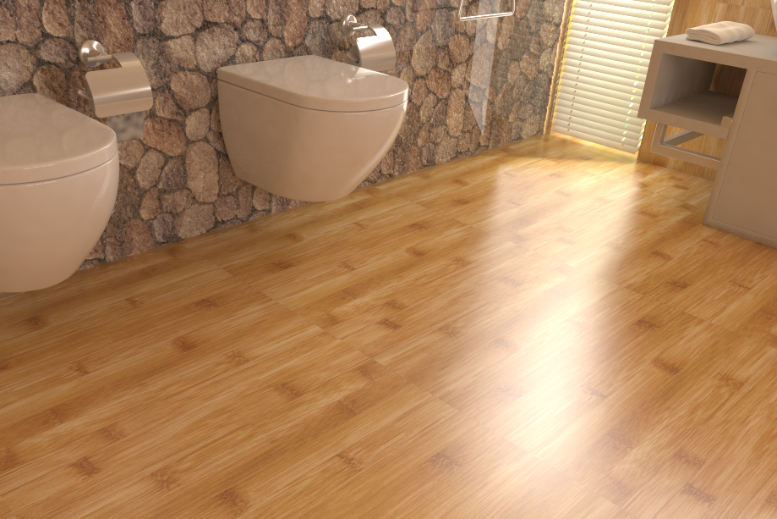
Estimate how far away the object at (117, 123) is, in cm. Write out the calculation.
Edges: (84, 94), (143, 114)
Actual size ≈ 15.6 cm
Apparent size = √((143 - 84)² + (114 - 94)²) = 62 px
Focal length ≈ 750 px
Depth = focal length · actual size / apparent size = 750 · 15.6 / 62 = 188.7 cm
